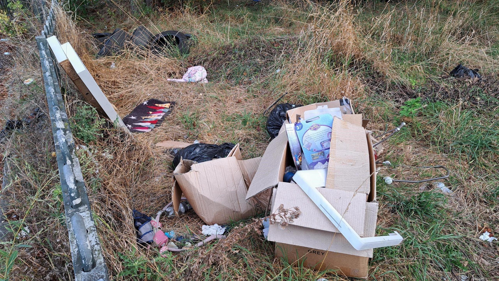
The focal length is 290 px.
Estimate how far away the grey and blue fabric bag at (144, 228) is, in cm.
209.0
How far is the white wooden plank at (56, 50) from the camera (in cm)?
281.2
